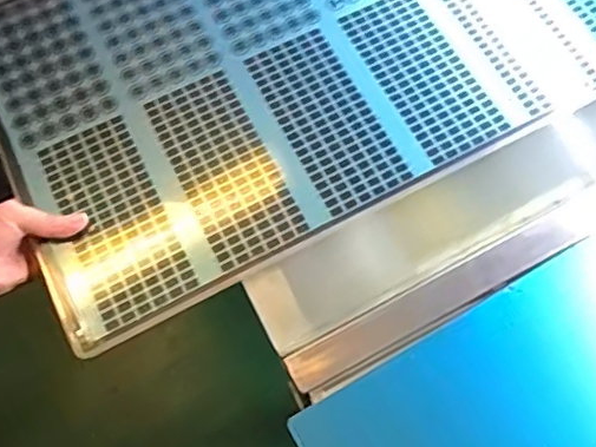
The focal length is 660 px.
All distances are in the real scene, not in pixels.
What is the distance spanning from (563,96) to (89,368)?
1042 millimetres

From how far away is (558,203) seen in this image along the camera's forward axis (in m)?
0.548

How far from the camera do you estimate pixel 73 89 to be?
1.941 ft

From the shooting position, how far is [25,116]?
589 mm

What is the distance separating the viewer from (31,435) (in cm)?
127.0

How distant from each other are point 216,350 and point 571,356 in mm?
759

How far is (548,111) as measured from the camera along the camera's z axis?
574 mm

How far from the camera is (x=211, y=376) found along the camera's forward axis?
1.338m

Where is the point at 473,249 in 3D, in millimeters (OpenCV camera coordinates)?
(143, 19, 543)

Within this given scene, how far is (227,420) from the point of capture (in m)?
1.318

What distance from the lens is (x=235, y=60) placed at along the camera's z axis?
0.601 metres

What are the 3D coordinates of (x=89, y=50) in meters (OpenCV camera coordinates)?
(-0.196, -0.164, 0.608)

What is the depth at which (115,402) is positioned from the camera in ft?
4.319

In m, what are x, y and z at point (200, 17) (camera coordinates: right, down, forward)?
(-0.093, -0.198, 0.614)
